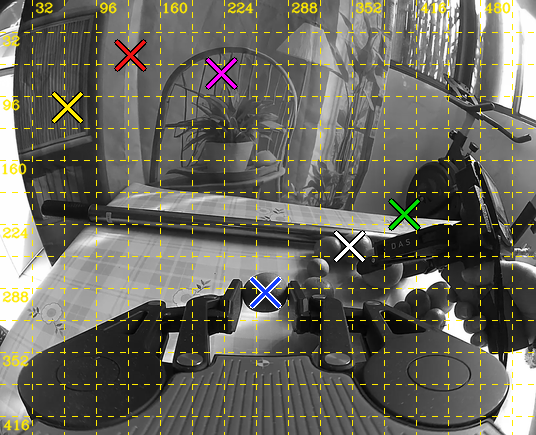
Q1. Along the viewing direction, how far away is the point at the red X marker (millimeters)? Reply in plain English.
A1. Somewhere near 366 mm.

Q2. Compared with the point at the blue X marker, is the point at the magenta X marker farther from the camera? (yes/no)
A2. yes

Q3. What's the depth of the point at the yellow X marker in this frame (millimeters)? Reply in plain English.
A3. The camera is 337 mm from the point at the yellow X marker.

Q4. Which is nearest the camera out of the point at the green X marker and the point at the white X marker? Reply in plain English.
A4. I'd say the point at the white X marker.

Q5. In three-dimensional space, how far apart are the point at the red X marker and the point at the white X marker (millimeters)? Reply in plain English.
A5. Around 539 mm.

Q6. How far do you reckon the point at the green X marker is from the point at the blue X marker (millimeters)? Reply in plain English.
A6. 1692 mm or so.

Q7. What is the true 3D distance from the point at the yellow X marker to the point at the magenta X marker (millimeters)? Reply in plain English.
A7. Somewhere around 353 mm.

